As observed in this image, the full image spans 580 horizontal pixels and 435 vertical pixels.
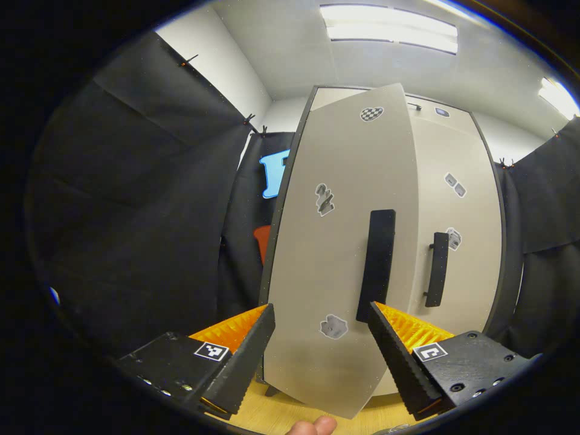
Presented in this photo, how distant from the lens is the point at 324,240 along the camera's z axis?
32.2cm

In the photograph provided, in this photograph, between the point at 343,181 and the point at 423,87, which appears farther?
the point at 423,87

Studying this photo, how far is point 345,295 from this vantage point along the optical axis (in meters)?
0.275

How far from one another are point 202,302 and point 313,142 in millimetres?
971

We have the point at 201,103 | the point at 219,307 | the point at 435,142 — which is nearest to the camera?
the point at 435,142

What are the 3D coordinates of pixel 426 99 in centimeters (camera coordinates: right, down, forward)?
(38.8, -42.2, 37.9)

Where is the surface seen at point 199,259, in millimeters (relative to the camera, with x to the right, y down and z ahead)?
(-470, 233, 902)

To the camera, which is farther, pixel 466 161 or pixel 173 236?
pixel 173 236

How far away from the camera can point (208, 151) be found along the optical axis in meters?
0.930

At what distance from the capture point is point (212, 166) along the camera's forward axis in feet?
3.247

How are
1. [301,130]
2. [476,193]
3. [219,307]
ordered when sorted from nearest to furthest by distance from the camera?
[476,193]
[301,130]
[219,307]

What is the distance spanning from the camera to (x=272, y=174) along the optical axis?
1.190m

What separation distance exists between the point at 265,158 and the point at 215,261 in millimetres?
789

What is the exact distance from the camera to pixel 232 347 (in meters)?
0.078

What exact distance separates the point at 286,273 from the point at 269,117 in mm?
2420

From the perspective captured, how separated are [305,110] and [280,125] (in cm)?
187.0

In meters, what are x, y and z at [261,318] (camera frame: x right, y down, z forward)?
(-0.024, 0.079, 0.119)

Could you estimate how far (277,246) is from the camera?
1.233 feet

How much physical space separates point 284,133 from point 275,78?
1334 mm

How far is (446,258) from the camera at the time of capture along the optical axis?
223mm

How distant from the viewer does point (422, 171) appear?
0.308 m

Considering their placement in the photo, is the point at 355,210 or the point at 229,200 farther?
the point at 229,200

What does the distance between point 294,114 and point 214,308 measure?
2322mm
